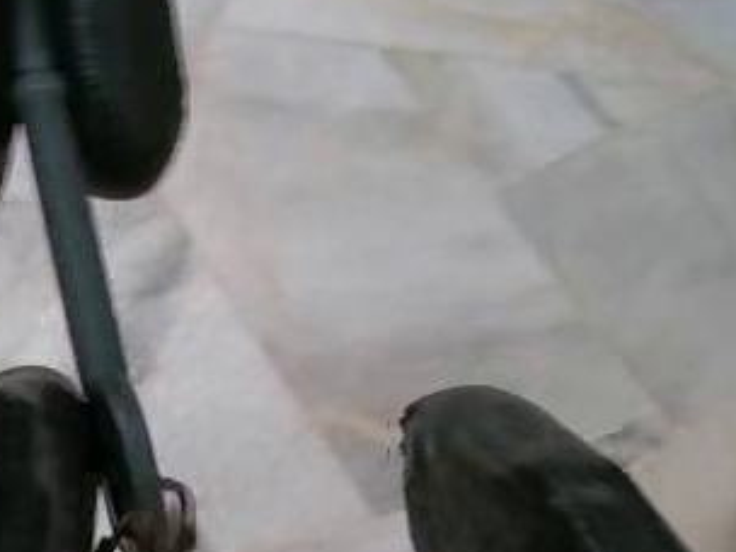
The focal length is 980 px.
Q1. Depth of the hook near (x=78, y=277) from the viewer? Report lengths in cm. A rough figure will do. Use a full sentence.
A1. The photo places the hook near (x=78, y=277) at a depth of 11 cm.

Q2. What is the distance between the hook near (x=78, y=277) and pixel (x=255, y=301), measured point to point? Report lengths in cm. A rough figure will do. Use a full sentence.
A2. The distance of the hook near (x=78, y=277) from pixel (x=255, y=301) is about 83 cm.

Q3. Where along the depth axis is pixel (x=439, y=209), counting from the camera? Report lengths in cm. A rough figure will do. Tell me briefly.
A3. The distance between the lens and pixel (x=439, y=209) is 104 cm.

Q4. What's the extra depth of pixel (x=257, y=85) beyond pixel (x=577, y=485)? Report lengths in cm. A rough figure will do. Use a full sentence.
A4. Behind pixel (x=577, y=485), at a greater camera distance, sits pixel (x=257, y=85), by 99 cm.

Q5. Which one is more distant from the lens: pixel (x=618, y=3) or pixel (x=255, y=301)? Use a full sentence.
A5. When pixel (x=618, y=3) and pixel (x=255, y=301) are compared by camera distance, the farther is pixel (x=618, y=3).

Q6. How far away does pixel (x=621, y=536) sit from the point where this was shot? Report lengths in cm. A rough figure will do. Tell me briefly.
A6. By my estimate, pixel (x=621, y=536) is 7 cm from the camera.

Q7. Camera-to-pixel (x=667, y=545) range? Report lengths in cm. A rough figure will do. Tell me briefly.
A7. The camera depth at pixel (x=667, y=545) is 7 cm.

